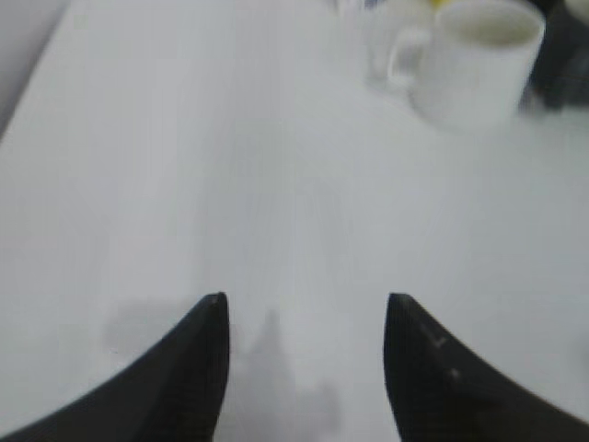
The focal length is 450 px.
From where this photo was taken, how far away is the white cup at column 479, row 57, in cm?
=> It's about 33.5 cm away.
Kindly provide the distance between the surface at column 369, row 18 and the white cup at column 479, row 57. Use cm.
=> Straight line: 20.0 cm.
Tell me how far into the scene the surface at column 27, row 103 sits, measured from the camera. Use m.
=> Looks like 0.447 m.
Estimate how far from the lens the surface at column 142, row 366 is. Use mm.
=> Close to 83 mm.
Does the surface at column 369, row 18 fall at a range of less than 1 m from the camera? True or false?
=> true
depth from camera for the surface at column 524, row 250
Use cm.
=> Roughly 32.9 cm from the viewpoint.
